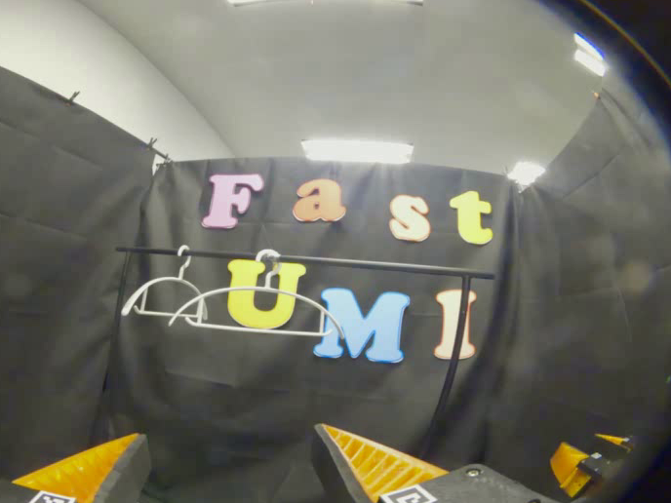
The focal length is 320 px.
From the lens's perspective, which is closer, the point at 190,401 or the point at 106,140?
the point at 190,401

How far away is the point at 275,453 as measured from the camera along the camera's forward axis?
3.374ft

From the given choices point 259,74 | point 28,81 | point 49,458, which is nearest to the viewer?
point 49,458

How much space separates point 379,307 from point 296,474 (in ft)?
2.89

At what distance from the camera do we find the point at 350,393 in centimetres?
117.3

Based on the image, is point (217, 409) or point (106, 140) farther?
point (106, 140)

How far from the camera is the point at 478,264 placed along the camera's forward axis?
1.35m

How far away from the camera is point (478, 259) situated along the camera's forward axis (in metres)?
1.35

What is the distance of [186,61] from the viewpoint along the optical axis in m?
2.02

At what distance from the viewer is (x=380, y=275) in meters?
1.35

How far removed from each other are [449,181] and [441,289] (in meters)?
0.59

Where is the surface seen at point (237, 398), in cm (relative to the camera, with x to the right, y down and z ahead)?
(-36.9, 69.7, 111.7)

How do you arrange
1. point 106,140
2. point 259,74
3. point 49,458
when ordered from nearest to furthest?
point 49,458
point 106,140
point 259,74

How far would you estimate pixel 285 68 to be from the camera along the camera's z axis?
224.9 cm

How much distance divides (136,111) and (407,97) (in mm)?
2283

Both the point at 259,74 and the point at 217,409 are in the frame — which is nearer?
the point at 217,409

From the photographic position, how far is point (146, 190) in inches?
58.59

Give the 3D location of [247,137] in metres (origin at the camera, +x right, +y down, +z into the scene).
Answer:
(-0.905, -1.487, 3.237)

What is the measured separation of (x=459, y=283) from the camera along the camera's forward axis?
130.4 centimetres

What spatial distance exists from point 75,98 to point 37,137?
0.56 metres

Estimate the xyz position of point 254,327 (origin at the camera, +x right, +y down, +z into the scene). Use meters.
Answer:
(-0.338, 0.368, 1.260)

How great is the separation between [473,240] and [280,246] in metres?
0.92

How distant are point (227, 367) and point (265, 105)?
271.6 centimetres
